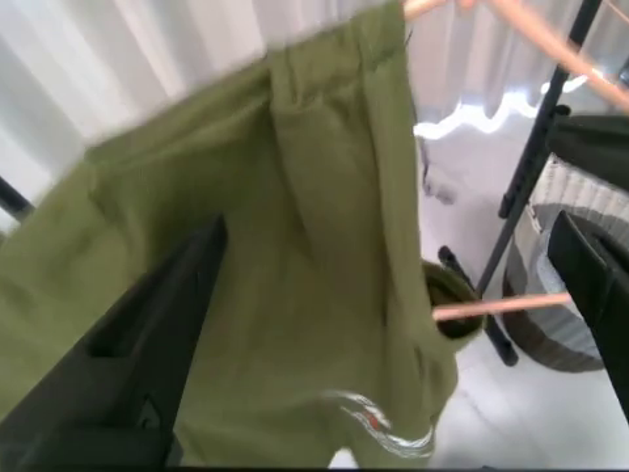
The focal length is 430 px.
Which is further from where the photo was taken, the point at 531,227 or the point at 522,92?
the point at 522,92

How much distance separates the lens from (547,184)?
39.12 inches

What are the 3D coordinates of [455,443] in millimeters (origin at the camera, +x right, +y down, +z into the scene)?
(365, 536, 1054)

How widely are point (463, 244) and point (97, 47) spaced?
1.152m

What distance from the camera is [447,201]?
1458mm

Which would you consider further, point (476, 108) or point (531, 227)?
point (476, 108)

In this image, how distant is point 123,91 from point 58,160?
266 millimetres

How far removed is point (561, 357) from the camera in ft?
3.376

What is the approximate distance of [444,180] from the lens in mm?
1511

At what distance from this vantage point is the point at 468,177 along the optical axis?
1504 millimetres

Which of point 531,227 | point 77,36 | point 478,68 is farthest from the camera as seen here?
point 478,68

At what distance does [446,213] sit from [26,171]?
124.4 centimetres

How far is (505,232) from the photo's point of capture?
0.905 meters

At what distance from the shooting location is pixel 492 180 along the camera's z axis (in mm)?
1482

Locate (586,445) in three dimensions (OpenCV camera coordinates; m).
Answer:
(0.694, 0.535, 1.007)

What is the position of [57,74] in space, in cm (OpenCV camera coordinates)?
(-62.0, -39.4, 108.4)

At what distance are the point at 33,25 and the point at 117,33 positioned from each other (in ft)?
0.529

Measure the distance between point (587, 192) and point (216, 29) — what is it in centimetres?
101.8

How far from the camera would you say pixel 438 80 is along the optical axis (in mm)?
1453

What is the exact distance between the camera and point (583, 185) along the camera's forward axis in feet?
3.144

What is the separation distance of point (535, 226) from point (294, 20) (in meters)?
0.813

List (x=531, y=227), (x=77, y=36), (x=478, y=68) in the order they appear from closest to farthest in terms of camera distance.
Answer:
1. (x=531, y=227)
2. (x=77, y=36)
3. (x=478, y=68)

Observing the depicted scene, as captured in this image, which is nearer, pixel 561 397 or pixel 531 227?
pixel 531 227
